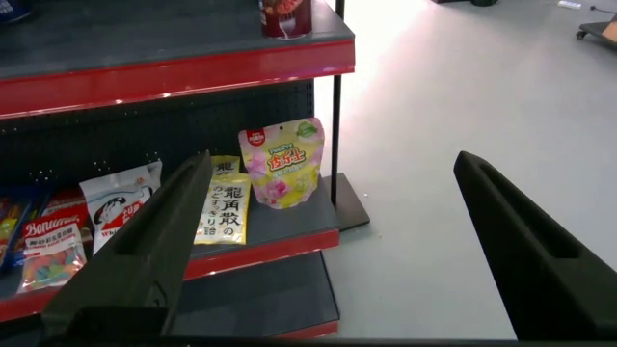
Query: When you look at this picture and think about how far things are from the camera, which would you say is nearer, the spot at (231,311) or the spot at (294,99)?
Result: the spot at (294,99)
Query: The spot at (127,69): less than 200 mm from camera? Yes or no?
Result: no
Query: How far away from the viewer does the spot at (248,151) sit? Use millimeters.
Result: 633 mm
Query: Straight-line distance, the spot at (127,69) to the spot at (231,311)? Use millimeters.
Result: 812 mm
